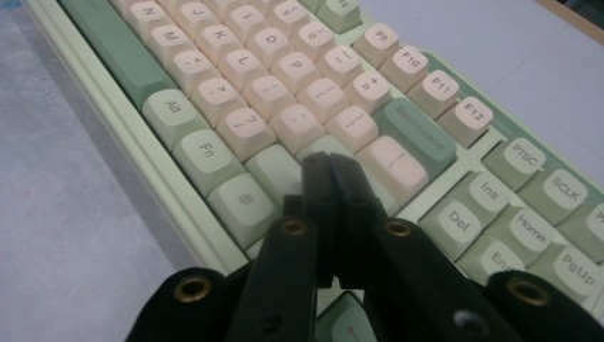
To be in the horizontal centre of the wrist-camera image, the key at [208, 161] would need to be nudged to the right.
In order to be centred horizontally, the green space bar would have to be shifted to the right.
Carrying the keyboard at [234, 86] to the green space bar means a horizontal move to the left in the frame.
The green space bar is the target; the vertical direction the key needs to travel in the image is up.
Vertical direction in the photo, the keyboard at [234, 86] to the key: down.
